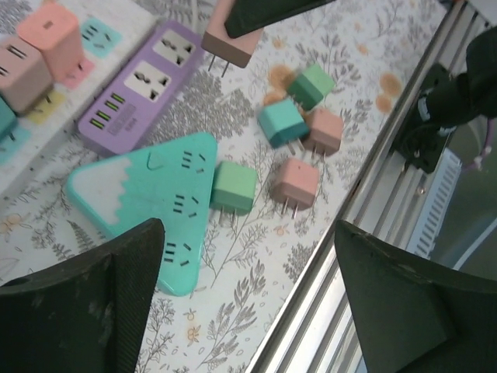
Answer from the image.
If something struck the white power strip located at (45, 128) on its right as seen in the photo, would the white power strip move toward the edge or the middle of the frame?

the edge

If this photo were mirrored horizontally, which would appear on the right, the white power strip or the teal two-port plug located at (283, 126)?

the white power strip

